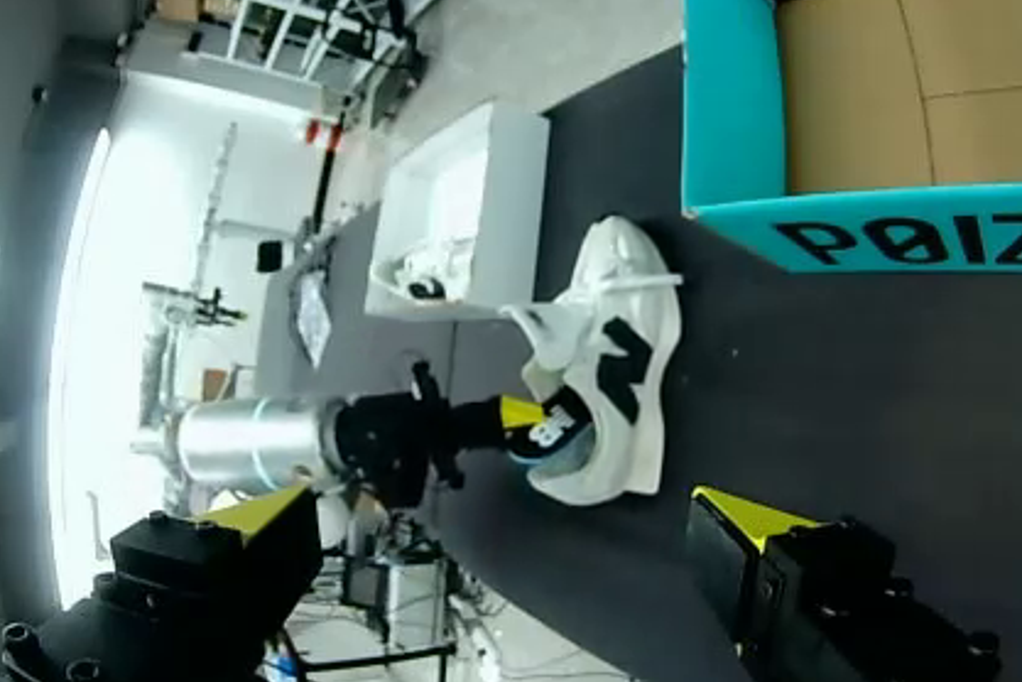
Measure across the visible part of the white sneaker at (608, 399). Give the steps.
Physical size ≈ 25.3 cm
Opposite edges: (583, 241), (623, 490)
Size in pixels = √((623 - 583)² + (490 - 241)²) = 252 px
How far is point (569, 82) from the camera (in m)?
2.030
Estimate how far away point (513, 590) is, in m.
0.626
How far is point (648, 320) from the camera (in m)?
0.465
